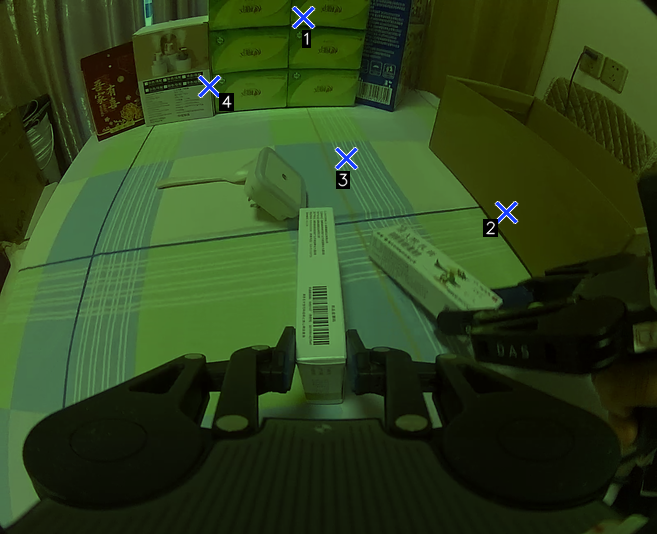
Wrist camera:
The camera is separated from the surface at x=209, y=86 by seventeen inches.
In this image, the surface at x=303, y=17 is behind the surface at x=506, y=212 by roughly three inches.
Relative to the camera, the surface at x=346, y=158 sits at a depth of sixteen inches.
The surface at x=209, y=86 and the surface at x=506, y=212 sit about nineteen inches from each other.
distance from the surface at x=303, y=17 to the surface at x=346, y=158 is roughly ten inches
